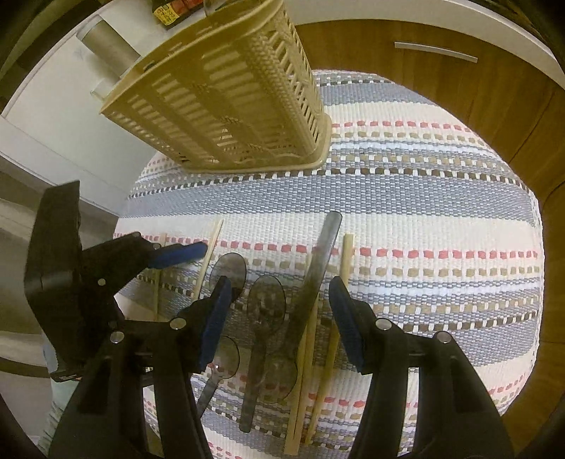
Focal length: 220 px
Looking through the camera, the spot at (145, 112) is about 13.2cm away.
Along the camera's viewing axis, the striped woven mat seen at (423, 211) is 14.7cm out.
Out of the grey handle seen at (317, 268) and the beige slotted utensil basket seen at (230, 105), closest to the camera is the beige slotted utensil basket.
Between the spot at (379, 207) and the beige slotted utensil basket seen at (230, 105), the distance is 13.5cm.
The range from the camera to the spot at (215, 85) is 10.5cm.
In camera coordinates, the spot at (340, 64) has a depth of 26.5cm.
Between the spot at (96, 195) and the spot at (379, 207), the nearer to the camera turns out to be the spot at (379, 207).
